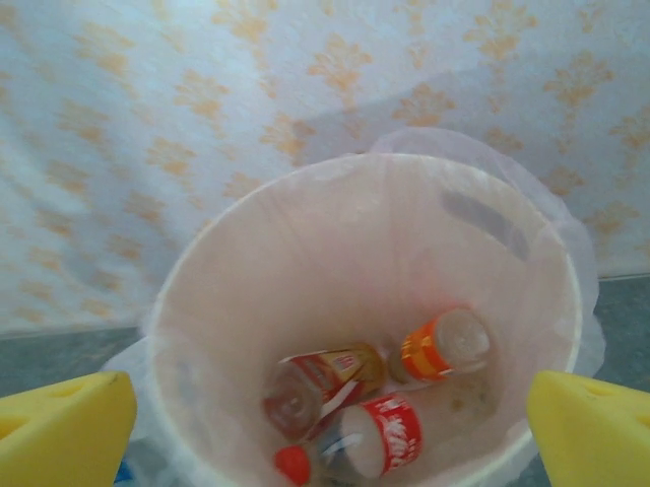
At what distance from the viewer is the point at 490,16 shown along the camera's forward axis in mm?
334

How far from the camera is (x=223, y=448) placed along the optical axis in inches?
8.17

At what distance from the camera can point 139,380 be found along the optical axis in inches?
9.01

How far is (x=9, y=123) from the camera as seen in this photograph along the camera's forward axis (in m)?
0.434

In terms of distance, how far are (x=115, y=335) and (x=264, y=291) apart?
44.2cm

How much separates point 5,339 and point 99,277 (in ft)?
0.957

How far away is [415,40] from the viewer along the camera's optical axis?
35.1 centimetres

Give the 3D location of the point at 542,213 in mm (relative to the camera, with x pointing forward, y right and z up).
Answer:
(244, 132, 16)

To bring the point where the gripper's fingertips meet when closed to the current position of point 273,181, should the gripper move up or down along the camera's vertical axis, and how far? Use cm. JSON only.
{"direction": "up", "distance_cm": 8.6}

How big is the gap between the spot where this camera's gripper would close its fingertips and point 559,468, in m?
0.051

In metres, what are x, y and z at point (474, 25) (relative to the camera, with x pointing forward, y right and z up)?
(0.340, 0.126, 0.185)

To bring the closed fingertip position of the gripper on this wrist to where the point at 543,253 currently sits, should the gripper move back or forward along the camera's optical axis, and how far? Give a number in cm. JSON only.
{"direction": "forward", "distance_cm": 14.9}

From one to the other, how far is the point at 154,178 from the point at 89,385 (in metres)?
0.440

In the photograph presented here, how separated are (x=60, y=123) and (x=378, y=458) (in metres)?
0.470

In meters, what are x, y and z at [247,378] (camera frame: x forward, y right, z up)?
(0.360, -0.075, -0.126)

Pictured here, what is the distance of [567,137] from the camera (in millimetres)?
409

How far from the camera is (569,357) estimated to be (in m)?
0.181

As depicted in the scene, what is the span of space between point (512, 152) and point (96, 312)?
2.283 ft

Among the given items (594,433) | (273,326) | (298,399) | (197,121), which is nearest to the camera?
(594,433)

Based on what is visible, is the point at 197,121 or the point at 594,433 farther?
the point at 197,121

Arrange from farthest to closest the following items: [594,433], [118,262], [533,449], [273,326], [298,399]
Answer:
[118,262] > [273,326] > [298,399] > [533,449] > [594,433]

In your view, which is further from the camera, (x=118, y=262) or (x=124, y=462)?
(x=118, y=262)

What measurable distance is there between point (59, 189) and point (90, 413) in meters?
0.522

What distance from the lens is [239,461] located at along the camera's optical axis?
20.7 cm

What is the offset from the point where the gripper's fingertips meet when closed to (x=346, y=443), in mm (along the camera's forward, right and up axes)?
(251, 15, -142)

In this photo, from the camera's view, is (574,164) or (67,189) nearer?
(574,164)

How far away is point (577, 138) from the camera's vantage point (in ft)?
1.344
